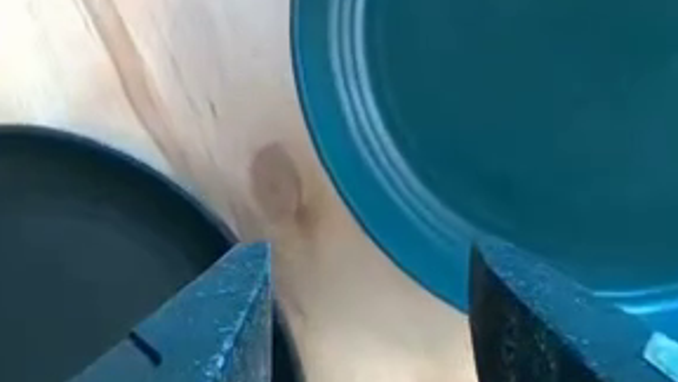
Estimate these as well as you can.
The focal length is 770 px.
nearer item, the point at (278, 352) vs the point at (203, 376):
the point at (203, 376)
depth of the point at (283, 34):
25.8 cm
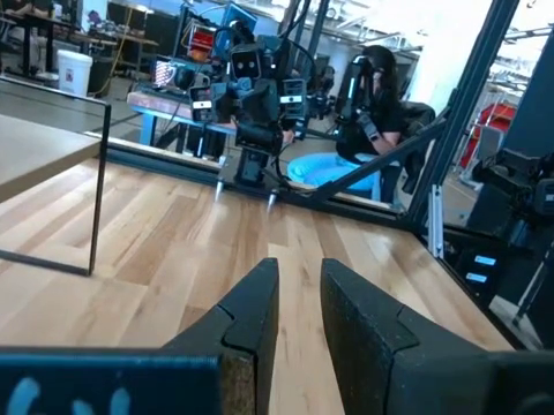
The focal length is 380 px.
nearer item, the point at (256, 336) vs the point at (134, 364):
the point at (134, 364)
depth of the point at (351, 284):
8.6 cm
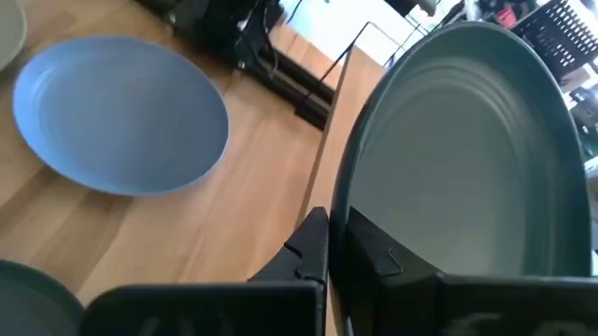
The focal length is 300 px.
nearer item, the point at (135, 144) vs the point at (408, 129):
the point at (408, 129)
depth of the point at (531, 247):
17.9 cm
